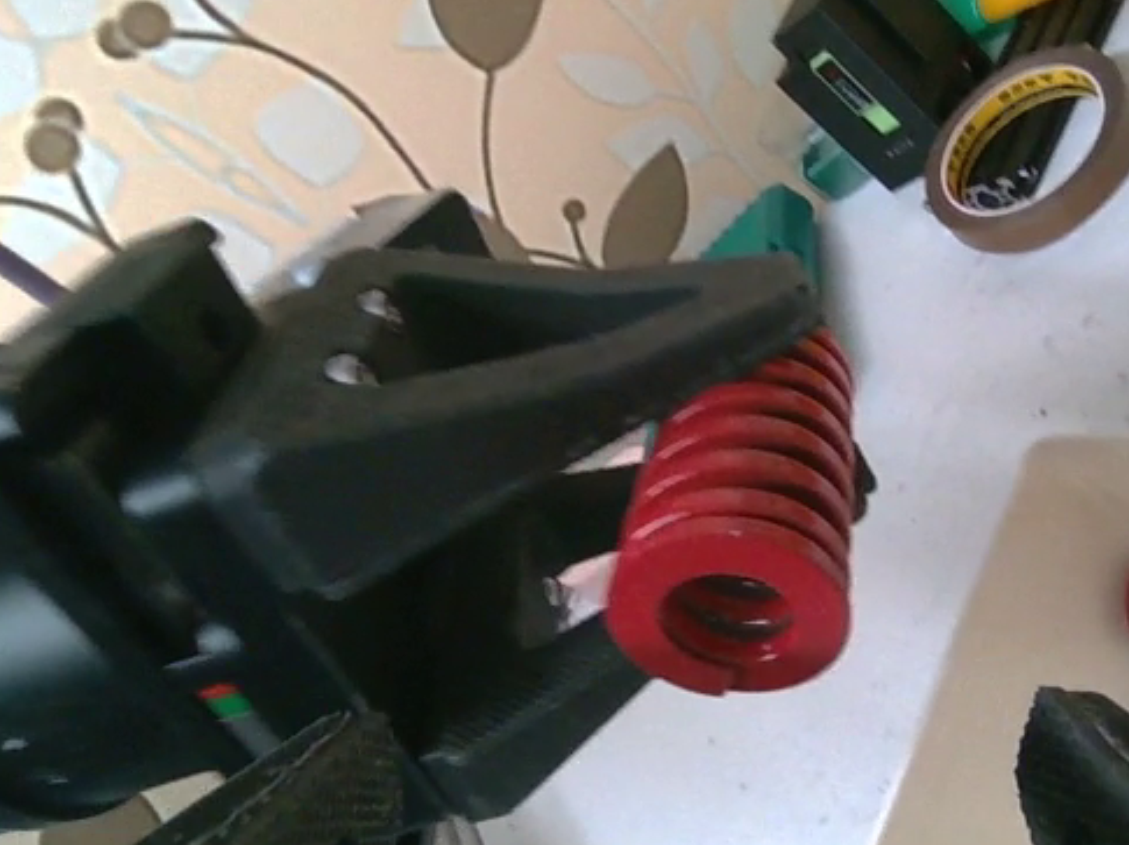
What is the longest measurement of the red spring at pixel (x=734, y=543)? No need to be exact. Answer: ~4 cm
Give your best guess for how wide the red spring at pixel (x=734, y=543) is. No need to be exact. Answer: ~3 cm
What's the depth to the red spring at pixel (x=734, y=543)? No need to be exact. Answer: ~11 cm
